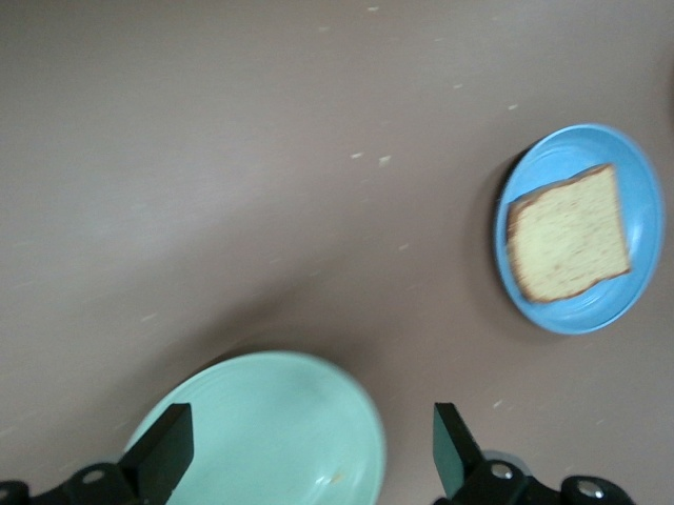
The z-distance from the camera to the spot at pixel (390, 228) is 0.349 m.
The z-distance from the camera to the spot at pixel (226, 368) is 0.299 m.
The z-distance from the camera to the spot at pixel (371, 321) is 0.350 m.
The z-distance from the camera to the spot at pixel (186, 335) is 0.302 m.
